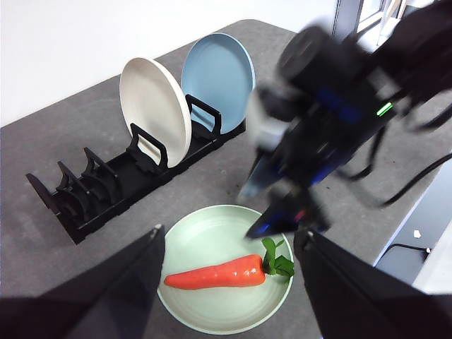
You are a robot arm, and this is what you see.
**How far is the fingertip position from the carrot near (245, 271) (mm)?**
341

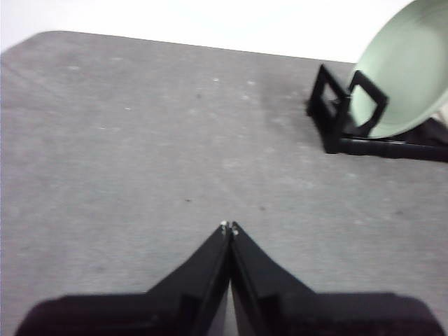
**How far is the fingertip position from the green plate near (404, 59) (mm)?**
435

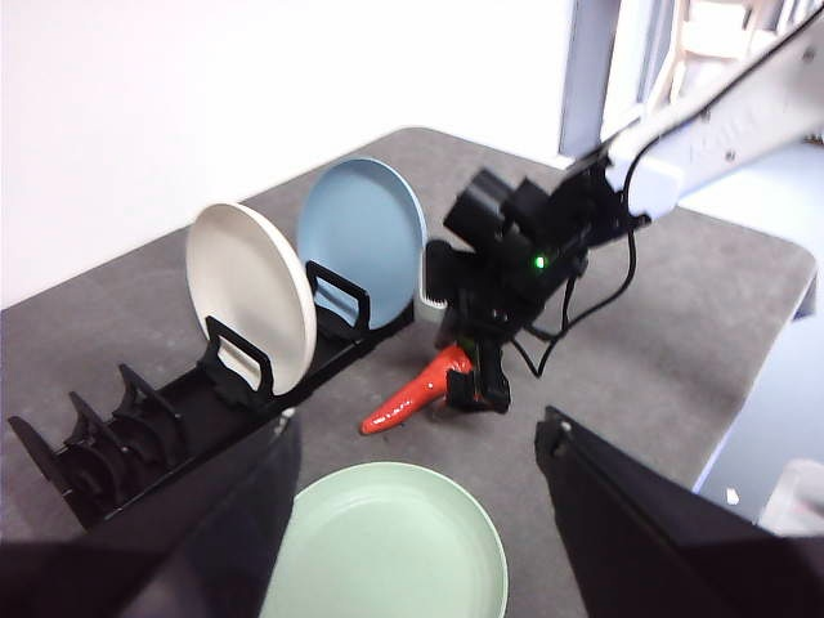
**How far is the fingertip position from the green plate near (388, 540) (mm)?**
407

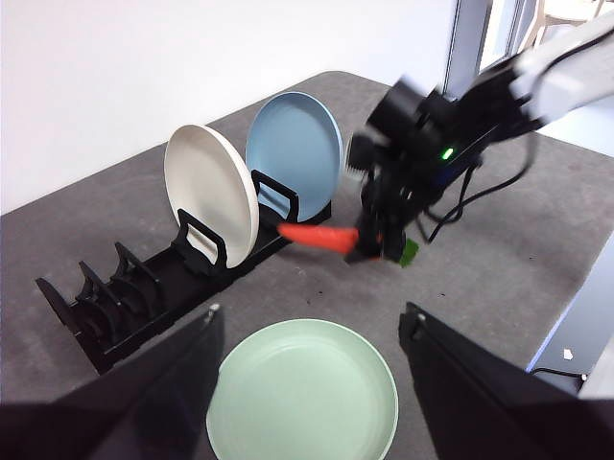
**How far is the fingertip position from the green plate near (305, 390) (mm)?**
391

